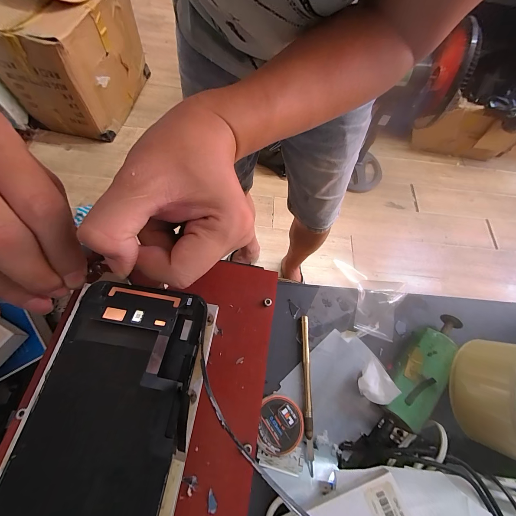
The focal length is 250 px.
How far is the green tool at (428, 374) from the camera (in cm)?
25.7
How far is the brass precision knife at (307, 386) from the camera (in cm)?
25.3
